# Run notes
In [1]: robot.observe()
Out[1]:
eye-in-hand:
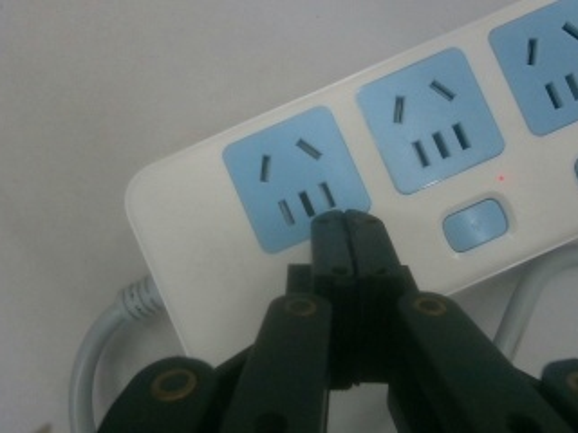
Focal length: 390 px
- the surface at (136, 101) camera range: 0.148 m
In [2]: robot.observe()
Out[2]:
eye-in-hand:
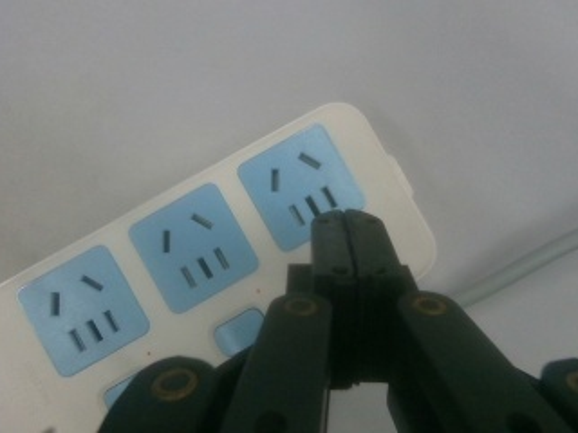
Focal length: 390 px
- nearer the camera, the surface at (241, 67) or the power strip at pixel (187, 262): the power strip at pixel (187, 262)
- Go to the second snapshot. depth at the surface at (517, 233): 0.165 m
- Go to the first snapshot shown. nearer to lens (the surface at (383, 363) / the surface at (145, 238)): the surface at (383, 363)
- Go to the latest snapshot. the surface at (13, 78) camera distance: 0.168 m
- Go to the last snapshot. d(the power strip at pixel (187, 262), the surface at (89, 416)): 0.060 m
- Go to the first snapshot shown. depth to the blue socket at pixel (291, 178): 0.114 m
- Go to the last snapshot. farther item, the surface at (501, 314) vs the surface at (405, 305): the surface at (501, 314)
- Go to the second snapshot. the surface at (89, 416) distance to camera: 0.133 m
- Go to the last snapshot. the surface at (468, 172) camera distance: 0.166 m
